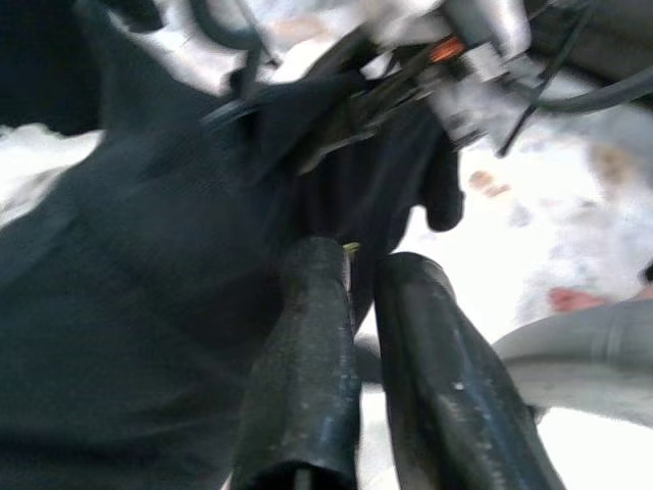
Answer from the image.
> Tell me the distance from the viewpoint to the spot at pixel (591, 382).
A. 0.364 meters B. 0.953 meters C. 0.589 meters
A
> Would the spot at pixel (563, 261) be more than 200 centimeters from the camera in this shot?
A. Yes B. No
B
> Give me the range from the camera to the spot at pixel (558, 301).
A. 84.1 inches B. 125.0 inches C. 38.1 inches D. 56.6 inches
C
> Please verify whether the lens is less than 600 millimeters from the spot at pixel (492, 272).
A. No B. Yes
A
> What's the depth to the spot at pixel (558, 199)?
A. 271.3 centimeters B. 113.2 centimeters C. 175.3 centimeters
B
